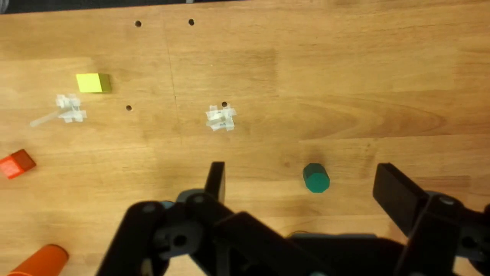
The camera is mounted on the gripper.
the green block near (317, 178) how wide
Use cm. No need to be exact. 4 cm
